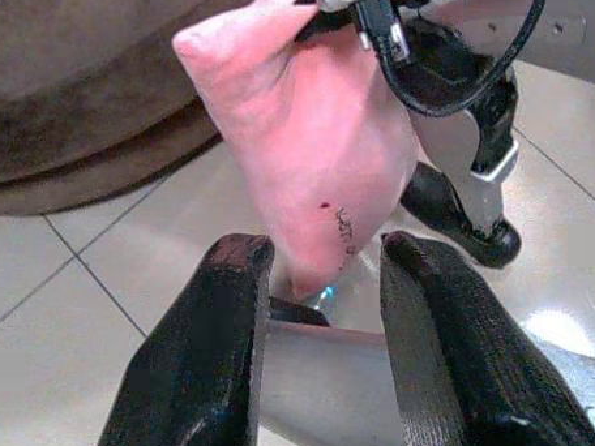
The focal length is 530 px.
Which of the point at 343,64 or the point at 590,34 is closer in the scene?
the point at 590,34

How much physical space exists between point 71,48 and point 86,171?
220 millimetres

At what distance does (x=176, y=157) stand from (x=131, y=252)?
143mm

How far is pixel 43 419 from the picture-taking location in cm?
65.1

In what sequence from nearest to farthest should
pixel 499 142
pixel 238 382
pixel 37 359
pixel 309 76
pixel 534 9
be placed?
pixel 238 382, pixel 534 9, pixel 309 76, pixel 499 142, pixel 37 359

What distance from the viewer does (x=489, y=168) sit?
0.530 metres

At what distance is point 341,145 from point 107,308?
15.85 inches

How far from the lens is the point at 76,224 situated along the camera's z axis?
69.7 cm

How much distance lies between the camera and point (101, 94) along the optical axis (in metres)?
0.415

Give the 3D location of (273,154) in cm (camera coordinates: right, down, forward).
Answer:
(-2.0, -5.6, 43.5)

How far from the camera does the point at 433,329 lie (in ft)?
0.238

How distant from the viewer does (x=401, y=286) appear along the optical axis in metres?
0.092

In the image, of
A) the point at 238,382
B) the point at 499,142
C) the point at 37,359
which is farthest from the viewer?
the point at 37,359

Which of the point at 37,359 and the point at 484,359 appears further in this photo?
the point at 37,359

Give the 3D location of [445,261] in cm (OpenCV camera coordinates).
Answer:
(2.3, 0.6, 8.5)

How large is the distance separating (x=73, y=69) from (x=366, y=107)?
22.8cm

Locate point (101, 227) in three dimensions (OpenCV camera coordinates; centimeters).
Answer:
(-26.1, 0.6, 69.6)

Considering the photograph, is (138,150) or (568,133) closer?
(138,150)

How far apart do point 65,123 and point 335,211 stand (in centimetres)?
25.3

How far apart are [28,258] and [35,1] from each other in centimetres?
43.6

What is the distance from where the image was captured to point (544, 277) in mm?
712

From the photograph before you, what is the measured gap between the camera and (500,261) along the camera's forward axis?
69.7 centimetres

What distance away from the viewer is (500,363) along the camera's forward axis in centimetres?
6.5
